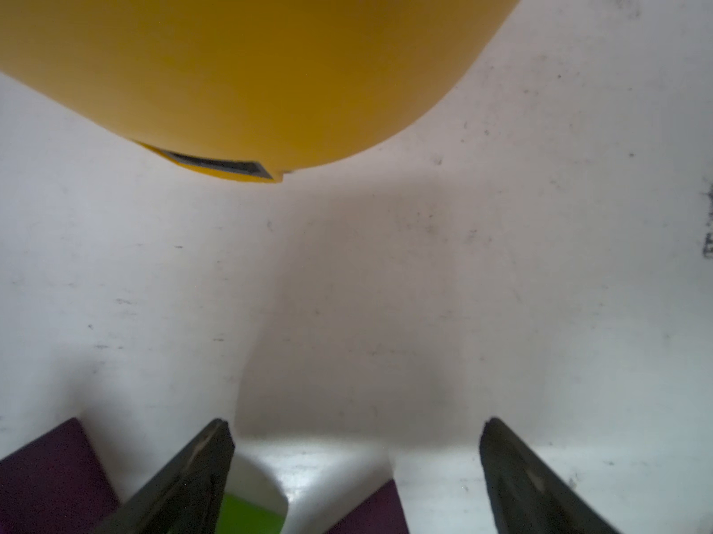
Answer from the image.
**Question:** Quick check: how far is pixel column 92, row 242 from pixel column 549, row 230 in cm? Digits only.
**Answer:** 16.0

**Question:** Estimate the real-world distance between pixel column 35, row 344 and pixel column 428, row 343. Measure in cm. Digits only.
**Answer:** 13.1

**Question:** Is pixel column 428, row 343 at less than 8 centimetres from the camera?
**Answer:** No

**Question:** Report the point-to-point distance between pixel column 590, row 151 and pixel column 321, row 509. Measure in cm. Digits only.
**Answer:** 15.8

